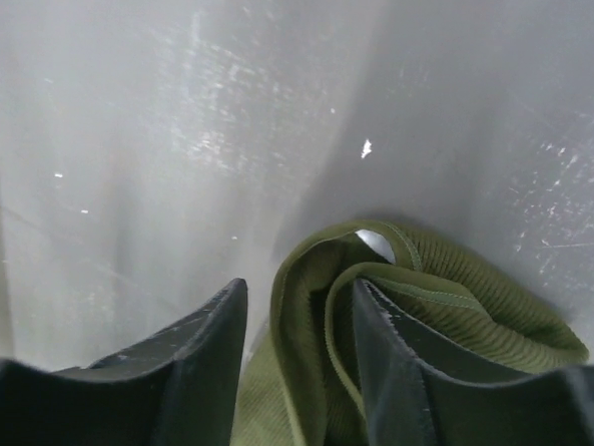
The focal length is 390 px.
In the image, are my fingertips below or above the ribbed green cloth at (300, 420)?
Above.
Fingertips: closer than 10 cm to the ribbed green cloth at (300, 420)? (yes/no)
Yes.
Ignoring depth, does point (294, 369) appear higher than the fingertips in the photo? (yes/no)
No.
